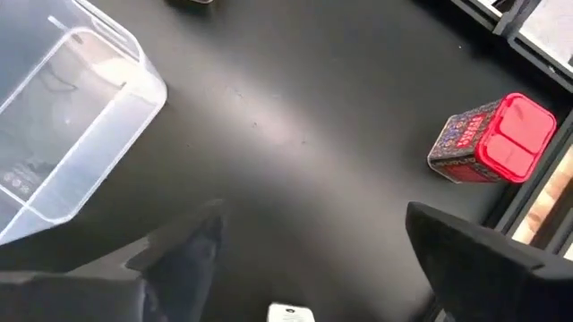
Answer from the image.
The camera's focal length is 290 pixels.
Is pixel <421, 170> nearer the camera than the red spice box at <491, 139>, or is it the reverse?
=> The red spice box at <491, 139>
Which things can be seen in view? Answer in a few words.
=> Clear container, red-lidded box, white object, gripper fingers
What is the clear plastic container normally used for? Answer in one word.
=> Storage
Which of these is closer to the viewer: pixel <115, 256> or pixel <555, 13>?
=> Pixel <115, 256>
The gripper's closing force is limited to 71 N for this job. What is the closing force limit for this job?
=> The closing force limit is 71 N.
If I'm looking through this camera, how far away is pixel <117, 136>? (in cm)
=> Around 25 centimetres
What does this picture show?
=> A gripper's two dark fingers reach over a dark surface with a clear plastic container, a small red-lidded box and part of a white object.
